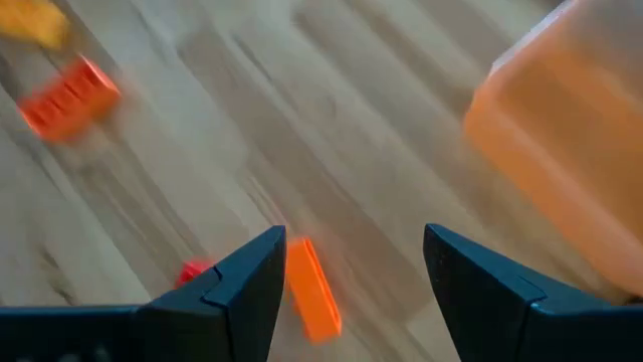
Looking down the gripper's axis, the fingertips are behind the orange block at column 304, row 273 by 3.4in.
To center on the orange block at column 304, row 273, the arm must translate left.
